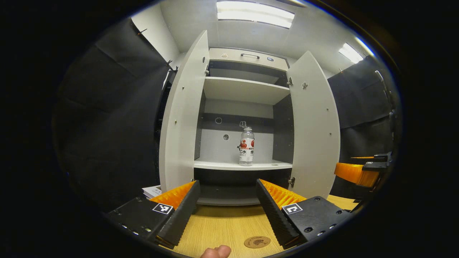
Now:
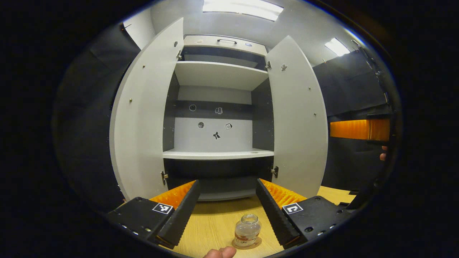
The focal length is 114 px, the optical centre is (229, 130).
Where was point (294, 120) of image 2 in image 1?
[312, 137]
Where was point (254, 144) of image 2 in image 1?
[274, 156]
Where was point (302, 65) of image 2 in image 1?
[321, 85]
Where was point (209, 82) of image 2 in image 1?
[235, 97]
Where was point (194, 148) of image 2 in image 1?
[218, 158]
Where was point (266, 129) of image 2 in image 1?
[286, 143]
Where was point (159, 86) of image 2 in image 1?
[193, 104]
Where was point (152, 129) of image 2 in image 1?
[188, 143]
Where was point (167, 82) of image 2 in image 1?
[198, 98]
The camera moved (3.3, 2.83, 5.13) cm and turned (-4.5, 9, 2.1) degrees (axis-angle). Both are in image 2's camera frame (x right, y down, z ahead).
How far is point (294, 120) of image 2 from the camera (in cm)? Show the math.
Match in image 1: (312, 137)
Lens distortion: too large to triangulate
Estimated depth ≈ 35.7 cm
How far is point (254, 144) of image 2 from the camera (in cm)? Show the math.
Match in image 1: (274, 156)
Lens distortion: too large to triangulate
Estimated depth ≈ 69.4 cm
